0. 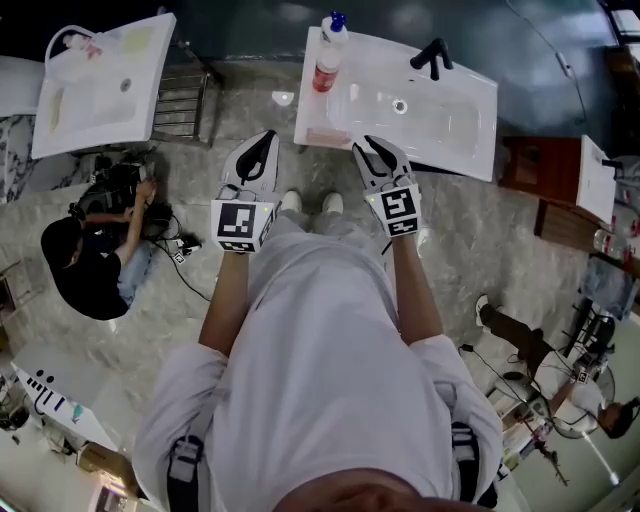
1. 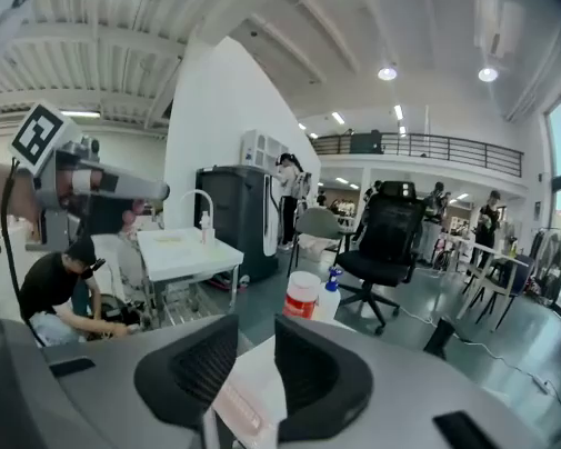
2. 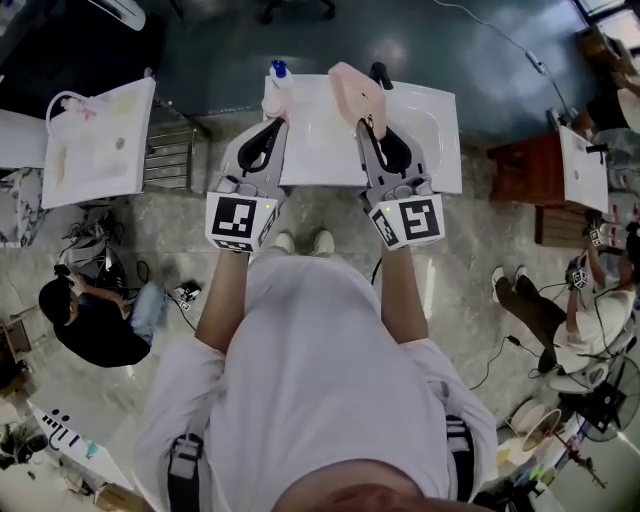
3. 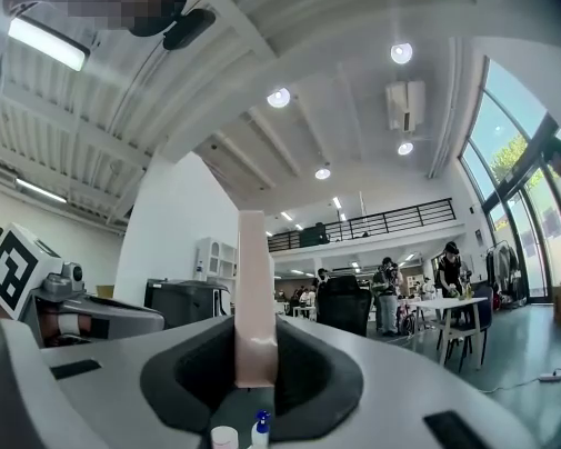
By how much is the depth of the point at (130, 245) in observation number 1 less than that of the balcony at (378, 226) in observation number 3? 14.5 ft
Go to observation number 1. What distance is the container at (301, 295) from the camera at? Around 0.9 ft
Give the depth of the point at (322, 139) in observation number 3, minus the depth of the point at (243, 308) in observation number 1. 14.2 ft
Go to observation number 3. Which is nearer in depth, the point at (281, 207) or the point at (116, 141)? The point at (116, 141)
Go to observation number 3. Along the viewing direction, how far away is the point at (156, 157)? Around 4.8 ft
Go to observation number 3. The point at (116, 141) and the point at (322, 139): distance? Around 18.6 ft
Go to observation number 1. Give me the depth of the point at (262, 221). Around 4.7 ft
